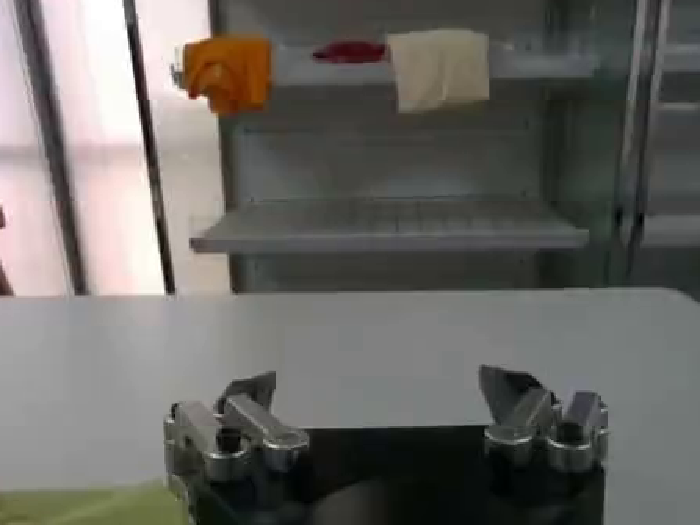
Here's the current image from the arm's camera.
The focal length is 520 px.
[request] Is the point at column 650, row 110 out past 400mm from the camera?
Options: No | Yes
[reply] Yes
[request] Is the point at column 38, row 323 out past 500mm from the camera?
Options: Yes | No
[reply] Yes
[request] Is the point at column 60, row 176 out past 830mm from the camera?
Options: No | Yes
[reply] Yes
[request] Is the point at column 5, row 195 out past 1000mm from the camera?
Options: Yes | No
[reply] Yes
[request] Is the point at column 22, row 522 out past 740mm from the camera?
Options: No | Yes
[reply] No
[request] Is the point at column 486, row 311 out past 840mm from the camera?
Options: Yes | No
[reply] No
